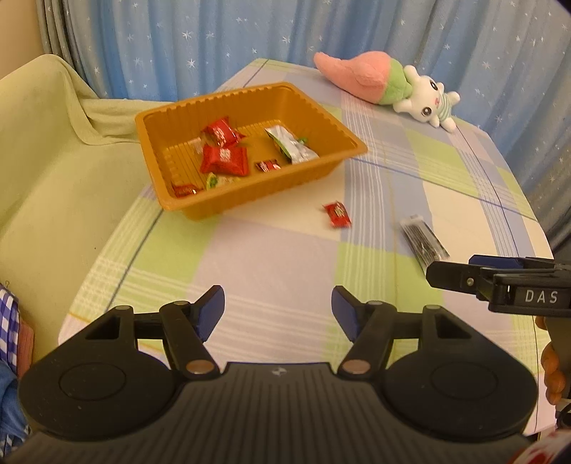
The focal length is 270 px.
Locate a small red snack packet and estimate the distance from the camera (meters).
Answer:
(336, 214), 0.321 meters

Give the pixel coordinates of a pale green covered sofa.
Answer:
[53, 142]

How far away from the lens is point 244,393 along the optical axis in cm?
5.1

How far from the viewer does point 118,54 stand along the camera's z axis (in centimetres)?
75.8

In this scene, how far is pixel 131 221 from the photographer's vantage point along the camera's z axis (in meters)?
0.296

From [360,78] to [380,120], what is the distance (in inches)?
4.17

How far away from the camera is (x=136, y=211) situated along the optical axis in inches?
12.04

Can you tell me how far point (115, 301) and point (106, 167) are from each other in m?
0.803

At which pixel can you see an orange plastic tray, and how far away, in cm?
(335, 122), 36.6 cm

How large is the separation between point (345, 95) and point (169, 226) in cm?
52.0

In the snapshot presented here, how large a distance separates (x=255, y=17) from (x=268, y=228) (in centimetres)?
72.1

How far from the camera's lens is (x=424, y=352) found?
60 millimetres

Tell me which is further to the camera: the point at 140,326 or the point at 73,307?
the point at 73,307

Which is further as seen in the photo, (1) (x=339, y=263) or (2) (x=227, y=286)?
(1) (x=339, y=263)

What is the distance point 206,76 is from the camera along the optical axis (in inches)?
32.48

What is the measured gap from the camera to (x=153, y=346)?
0.691 ft

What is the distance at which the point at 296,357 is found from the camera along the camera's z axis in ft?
0.753

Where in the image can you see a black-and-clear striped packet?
[424,242]

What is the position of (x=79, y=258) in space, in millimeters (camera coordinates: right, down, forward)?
(-568, 91, 598)

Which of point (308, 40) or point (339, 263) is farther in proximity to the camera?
point (308, 40)

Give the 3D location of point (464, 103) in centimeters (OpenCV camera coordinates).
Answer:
(61.8, -40.9, 65.7)
